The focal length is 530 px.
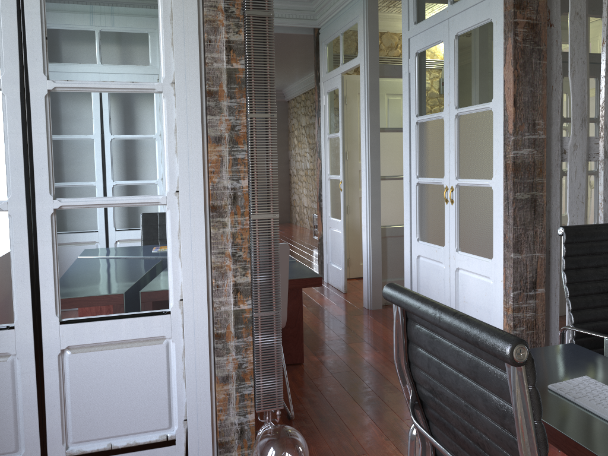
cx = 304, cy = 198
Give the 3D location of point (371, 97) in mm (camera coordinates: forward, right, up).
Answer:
(4560, 585, 876)

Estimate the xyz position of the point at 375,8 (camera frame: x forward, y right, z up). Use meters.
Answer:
(4.52, 0.62, 1.64)

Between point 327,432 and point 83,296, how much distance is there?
1.33m

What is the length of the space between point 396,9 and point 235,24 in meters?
4.21

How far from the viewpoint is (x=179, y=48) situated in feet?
6.58

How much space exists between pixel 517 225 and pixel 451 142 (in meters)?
1.06

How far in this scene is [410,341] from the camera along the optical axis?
1.14m

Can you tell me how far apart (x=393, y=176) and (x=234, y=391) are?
3.04 metres

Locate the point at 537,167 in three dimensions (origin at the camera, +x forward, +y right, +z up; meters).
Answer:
(2.36, 1.05, 0.14)

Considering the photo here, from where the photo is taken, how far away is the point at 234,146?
2.07 m

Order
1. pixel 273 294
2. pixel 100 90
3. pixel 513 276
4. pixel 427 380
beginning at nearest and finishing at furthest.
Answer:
1. pixel 427 380
2. pixel 100 90
3. pixel 273 294
4. pixel 513 276

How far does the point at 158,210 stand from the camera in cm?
204

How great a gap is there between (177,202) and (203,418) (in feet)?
2.85

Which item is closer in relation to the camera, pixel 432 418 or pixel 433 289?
pixel 432 418

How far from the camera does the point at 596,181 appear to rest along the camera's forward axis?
4.40 m

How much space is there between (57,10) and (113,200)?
715 millimetres

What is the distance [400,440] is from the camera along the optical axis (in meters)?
2.44

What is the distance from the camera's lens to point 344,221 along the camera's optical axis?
5234 millimetres

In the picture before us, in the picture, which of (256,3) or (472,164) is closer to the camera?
(256,3)

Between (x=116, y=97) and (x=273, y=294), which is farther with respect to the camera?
(x=273, y=294)

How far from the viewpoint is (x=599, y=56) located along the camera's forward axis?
4.33 meters

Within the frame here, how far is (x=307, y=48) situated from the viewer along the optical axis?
769 cm

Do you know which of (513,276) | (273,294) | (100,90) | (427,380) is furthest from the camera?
(513,276)
